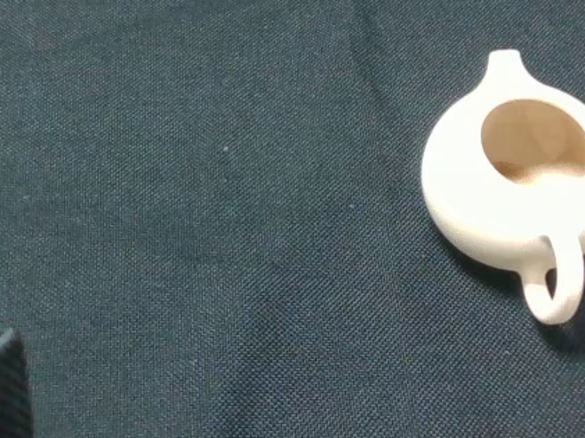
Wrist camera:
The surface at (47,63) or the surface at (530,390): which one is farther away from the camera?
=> the surface at (47,63)
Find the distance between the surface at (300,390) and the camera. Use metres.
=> 0.353 meters
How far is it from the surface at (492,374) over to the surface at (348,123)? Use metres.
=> 0.141 meters
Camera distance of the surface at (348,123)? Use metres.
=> 0.422 meters
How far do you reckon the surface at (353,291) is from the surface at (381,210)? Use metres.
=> 0.044 meters
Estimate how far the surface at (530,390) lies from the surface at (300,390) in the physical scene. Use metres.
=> 0.096 meters
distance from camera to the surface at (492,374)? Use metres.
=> 0.360 meters
